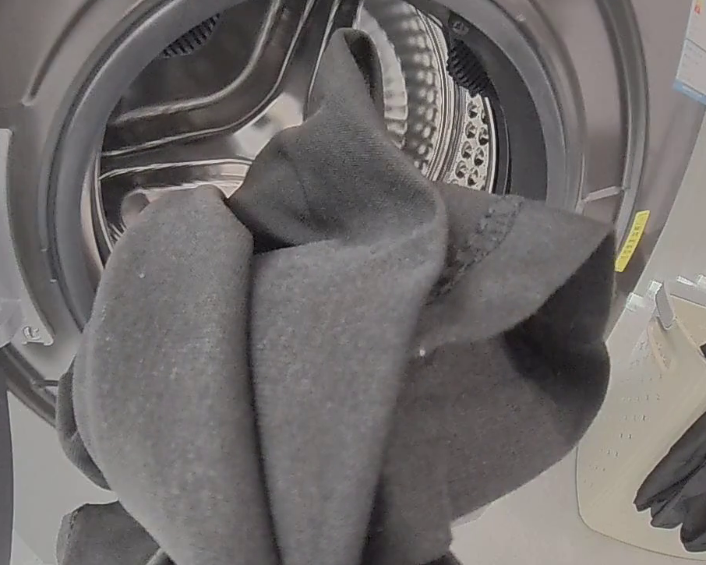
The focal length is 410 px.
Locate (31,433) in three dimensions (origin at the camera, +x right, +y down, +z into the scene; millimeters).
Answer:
(-227, 118, 231)

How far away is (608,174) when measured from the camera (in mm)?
257

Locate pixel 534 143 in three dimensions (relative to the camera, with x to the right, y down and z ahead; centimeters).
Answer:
(11.5, -8.4, 23.6)

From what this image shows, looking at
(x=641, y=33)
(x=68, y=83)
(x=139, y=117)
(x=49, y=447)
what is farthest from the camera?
(x=139, y=117)

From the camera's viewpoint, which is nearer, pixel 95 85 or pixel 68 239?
pixel 95 85

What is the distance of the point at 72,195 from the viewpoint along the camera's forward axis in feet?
0.530

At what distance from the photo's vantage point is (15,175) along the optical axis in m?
0.147

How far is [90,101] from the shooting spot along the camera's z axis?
141 mm

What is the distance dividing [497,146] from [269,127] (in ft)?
0.877

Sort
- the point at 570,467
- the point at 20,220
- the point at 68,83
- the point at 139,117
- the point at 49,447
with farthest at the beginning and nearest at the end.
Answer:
the point at 570,467 > the point at 139,117 > the point at 49,447 > the point at 20,220 > the point at 68,83

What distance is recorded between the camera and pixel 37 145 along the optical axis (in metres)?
0.143

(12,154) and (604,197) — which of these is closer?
(12,154)

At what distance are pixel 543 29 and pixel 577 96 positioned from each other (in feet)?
0.166

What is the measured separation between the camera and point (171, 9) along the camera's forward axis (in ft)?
0.430

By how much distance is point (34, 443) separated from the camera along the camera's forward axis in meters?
0.238

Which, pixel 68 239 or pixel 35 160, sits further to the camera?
pixel 68 239

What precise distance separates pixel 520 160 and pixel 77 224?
271 mm

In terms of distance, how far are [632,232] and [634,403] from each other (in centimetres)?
38.6

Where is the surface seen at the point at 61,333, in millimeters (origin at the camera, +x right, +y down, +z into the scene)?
(-171, 34, 203)

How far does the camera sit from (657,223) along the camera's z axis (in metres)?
0.300

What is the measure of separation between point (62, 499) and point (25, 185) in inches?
11.70

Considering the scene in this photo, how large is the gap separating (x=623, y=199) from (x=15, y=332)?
406 mm

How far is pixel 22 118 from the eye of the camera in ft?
0.443
